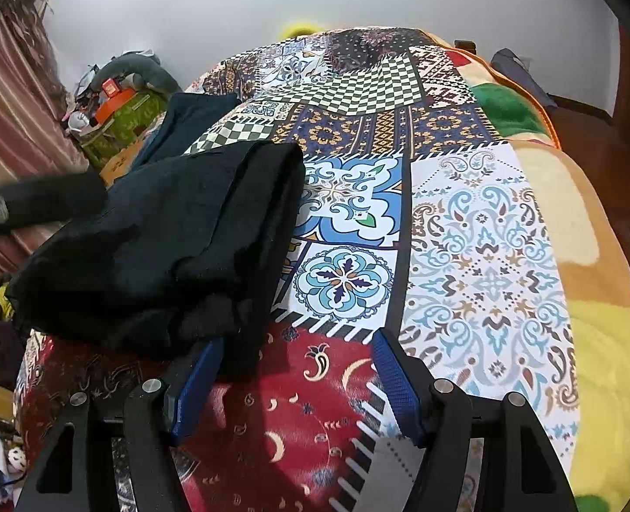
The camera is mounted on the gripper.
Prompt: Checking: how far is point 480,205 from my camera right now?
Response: 166 mm.

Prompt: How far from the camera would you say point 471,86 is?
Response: 282 mm.

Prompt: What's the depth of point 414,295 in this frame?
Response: 148 mm.

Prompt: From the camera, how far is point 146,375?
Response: 114 mm.

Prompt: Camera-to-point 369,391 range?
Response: 117 mm.

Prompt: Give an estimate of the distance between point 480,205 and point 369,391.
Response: 145 mm.

